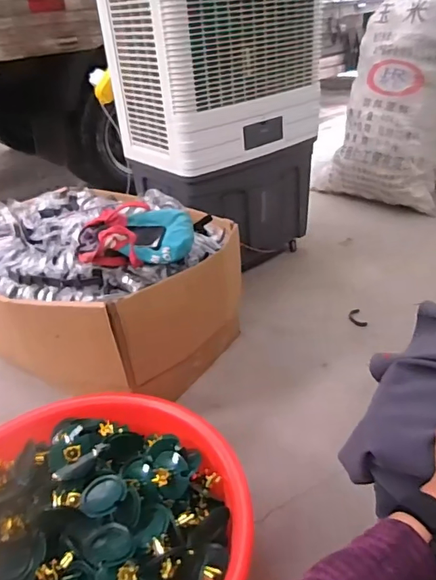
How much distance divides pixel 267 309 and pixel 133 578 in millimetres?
942

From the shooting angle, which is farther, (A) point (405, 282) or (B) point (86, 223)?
(A) point (405, 282)

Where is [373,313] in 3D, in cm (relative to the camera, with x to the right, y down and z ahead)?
(46.7, 7.0, 138.9)

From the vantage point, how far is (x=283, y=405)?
114.2 centimetres

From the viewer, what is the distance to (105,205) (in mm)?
1280

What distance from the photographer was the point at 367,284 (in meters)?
1.51

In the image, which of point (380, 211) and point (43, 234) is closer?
point (43, 234)

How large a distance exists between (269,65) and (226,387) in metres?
0.91

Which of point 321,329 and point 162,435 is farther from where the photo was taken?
point 321,329

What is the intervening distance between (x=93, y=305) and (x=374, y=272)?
39.37 inches

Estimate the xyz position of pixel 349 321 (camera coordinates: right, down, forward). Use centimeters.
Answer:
(39.7, 9.5, 139.4)

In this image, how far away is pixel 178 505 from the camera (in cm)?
78.4

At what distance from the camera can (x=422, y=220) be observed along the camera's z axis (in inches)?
69.73

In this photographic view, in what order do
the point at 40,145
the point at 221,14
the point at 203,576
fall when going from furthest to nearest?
the point at 40,145 → the point at 221,14 → the point at 203,576

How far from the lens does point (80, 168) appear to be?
2135 mm

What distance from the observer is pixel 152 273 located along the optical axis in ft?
3.23

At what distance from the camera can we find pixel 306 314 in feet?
4.78

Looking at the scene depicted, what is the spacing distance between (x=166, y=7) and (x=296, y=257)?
3.037ft

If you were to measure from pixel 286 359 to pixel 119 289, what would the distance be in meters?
0.49

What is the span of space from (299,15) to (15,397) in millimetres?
1340

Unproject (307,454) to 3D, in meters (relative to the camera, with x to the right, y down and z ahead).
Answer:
(0.198, 0.364, 1.020)

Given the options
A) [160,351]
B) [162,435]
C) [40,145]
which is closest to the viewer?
[162,435]

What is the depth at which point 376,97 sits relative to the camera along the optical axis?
5.963 feet
